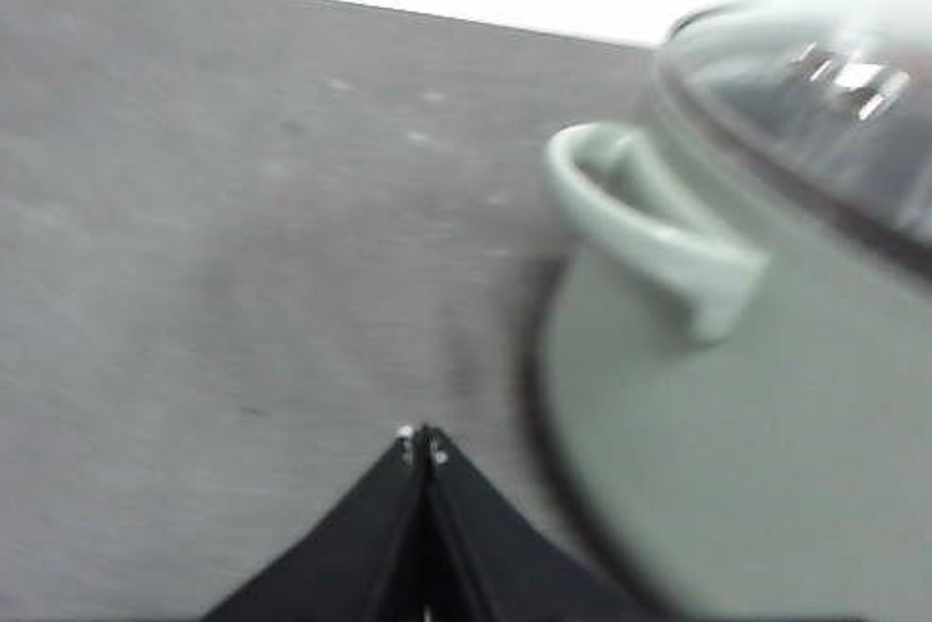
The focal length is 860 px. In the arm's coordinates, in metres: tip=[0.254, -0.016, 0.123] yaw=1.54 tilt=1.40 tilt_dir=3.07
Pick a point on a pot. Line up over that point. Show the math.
Pot: at (749, 418)
Going straight down, the gripper lands: below the picture
Gap right in the picture ≈ 0.089 m
Gap up in the picture ≈ 0.067 m
Picture right, in the arm's axes = (cos(yaw), sin(yaw)) = (cos(1.54), sin(1.54)) = (0.031, 1.000)
Picture up, in the arm's axes = (-sin(yaw), cos(yaw)) = (-1.000, 0.031)
Move = gap right * picture right + gap up * picture up = 0.089 * (0.031, 1.000) + 0.067 * (-1.000, 0.031) = (-0.064, 0.091) m
New position = tip + move = (0.254, -0.016) + (-0.064, 0.091) = (0.190, 0.075) m
Distance to move = sqrt((-0.064)^2 + 0.091^2) = 0.111 m
Lined up to begin with (within 0.02 m)? 0.111 >= 0.02, so no
